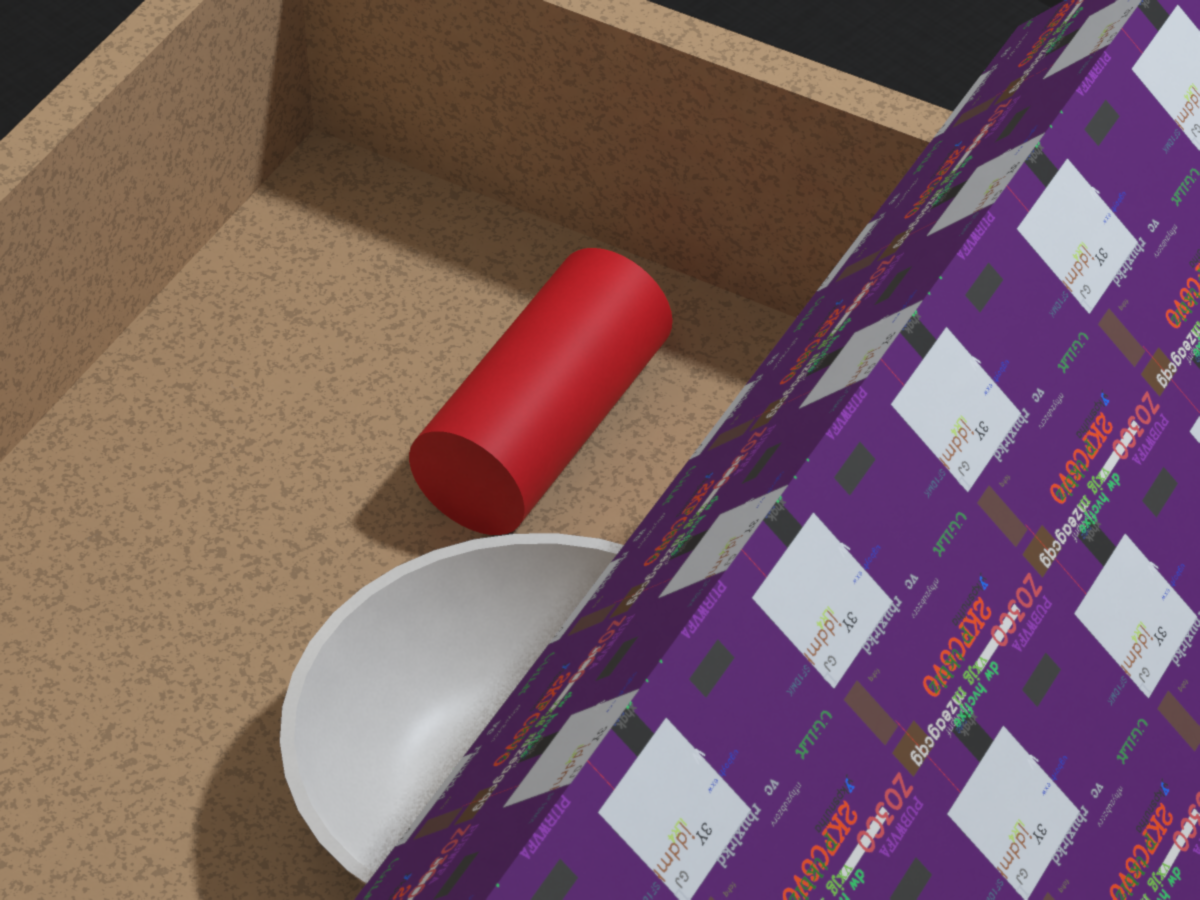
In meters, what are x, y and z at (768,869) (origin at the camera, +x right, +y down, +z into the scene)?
(0.027, 0.068, 0.577)

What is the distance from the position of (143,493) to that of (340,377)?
0.059m

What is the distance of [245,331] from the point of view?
87.6 cm

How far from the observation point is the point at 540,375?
32.39 inches

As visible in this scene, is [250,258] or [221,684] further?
[250,258]

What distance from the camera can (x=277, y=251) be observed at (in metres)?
0.896

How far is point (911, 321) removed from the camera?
2.066ft

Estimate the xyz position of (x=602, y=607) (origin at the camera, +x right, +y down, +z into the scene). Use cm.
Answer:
(0.0, 2.8, 62.4)

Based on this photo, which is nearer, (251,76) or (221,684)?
(221,684)

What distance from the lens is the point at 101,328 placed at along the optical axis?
0.866m

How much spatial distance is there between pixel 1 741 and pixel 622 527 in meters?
0.152

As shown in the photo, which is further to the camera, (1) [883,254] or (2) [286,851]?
(2) [286,851]

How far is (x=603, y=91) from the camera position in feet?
2.823

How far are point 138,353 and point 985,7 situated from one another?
25.6 centimetres

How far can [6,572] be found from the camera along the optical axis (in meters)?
0.822

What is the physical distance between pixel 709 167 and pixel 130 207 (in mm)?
140

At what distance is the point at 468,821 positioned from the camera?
1.907 ft

